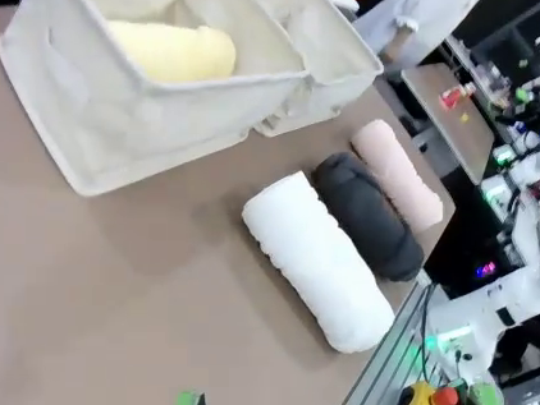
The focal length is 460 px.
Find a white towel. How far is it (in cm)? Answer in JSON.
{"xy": [293, 226], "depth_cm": 48.9}
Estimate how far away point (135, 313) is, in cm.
36.6
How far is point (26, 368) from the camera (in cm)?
27.4
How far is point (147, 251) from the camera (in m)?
0.404
